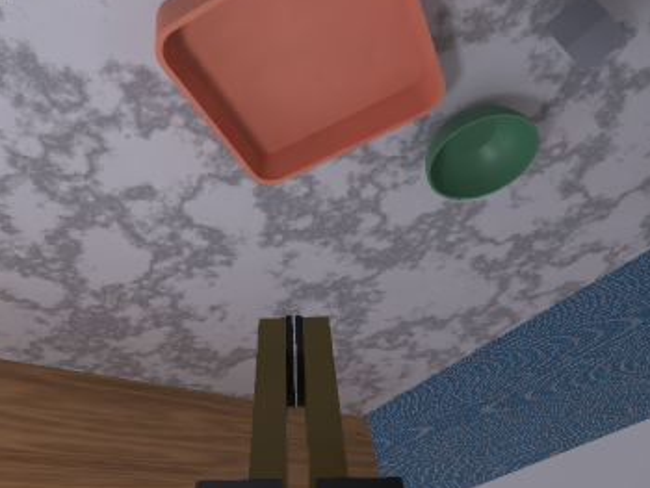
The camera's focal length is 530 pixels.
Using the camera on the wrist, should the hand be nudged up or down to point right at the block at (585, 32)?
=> up
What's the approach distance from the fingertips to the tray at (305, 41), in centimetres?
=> approximately 32.3cm
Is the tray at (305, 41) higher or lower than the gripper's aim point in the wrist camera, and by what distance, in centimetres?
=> up: 4.1cm
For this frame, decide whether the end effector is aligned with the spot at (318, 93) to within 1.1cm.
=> nope
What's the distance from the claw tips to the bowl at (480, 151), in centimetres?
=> approximately 44.5cm
